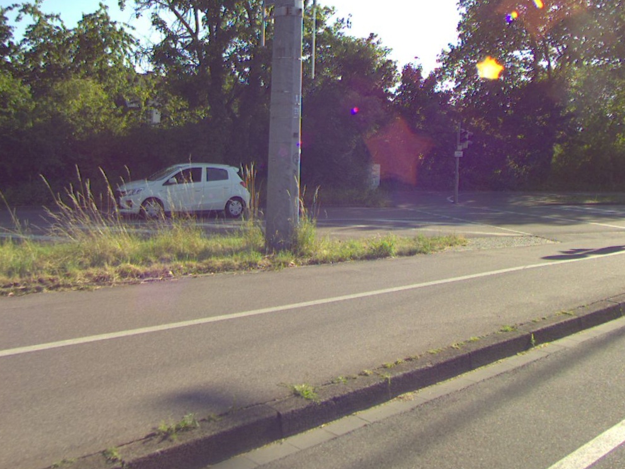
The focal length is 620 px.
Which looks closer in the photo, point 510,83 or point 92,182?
point 92,182

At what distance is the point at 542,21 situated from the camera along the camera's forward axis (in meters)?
33.5

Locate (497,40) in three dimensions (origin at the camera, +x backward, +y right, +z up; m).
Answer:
(-35.29, 10.16, 10.35)

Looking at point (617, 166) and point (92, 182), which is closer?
point (92, 182)

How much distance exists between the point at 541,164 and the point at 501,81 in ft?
19.1

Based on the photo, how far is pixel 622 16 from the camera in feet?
106

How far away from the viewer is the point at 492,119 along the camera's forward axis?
127 feet

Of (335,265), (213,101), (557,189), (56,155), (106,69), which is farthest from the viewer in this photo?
(557,189)

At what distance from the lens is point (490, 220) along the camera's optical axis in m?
18.5

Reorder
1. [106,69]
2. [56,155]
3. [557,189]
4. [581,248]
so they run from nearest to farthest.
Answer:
[581,248] < [56,155] < [106,69] < [557,189]

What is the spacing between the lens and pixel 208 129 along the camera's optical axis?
2214cm

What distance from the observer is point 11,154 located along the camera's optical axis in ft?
60.2

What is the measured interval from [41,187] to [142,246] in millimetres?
11519

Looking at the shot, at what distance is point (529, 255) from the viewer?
35.2 ft

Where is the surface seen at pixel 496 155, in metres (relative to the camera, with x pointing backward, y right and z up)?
(-37.96, 10.64, 4.51)

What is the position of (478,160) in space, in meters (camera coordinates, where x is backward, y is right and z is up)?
(-36.85, 9.31, 4.14)

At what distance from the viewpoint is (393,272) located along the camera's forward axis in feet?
27.2

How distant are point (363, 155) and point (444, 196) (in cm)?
491

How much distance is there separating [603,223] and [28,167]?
56.2ft

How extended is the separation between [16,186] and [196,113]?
34.7 feet

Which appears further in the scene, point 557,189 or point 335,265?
point 557,189

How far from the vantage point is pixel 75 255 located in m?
7.39

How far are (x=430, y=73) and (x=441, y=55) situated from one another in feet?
16.7
